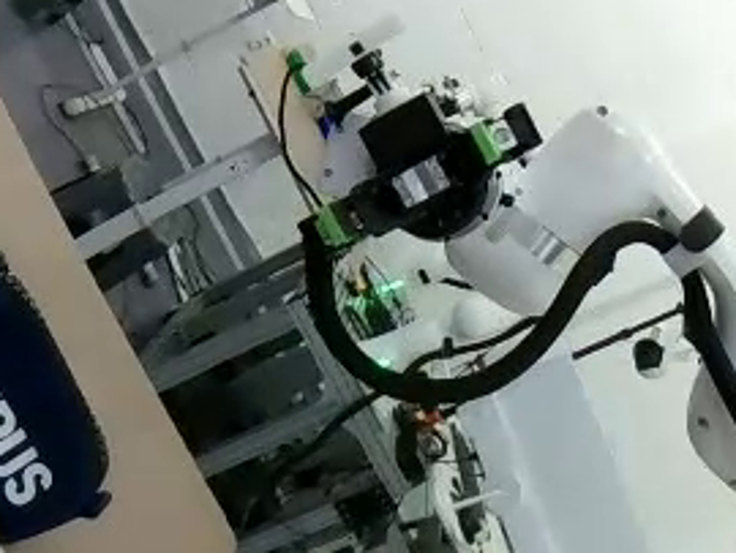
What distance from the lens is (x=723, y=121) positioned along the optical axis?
3376 millimetres

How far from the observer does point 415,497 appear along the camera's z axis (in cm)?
238.4

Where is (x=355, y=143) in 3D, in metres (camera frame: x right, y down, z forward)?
(-0.008, -0.089, 0.652)

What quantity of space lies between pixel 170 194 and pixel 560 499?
53.73 inches

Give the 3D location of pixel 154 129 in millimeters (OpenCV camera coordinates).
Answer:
(-827, -586, 3777)

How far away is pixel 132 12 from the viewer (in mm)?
3682

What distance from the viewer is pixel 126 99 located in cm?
378.1

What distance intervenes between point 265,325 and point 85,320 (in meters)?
1.484

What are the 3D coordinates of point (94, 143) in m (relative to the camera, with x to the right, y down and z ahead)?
(-0.986, -0.502, 3.487)

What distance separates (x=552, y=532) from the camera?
107.80 inches

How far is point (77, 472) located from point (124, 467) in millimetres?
231

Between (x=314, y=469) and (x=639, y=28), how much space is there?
191.1cm

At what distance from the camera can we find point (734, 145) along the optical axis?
3392mm

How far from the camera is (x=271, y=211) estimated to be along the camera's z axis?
12.267 ft

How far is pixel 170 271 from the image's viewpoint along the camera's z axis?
3.088 m

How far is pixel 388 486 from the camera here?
2.419m
